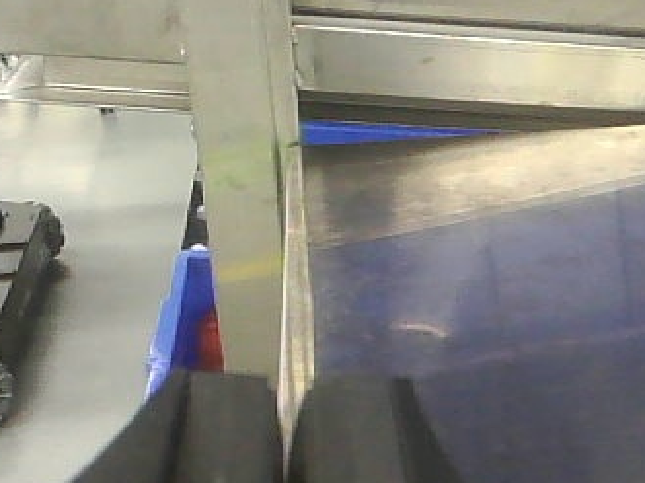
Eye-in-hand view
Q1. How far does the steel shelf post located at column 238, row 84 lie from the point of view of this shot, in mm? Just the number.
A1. 580

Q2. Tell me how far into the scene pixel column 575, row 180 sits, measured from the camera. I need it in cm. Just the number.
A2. 52.4

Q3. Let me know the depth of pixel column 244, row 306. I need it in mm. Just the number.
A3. 635

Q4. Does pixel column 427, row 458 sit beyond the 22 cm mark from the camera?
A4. No.

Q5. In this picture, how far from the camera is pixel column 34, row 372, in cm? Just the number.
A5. 162.6

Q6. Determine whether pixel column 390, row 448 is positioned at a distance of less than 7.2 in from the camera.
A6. Yes.

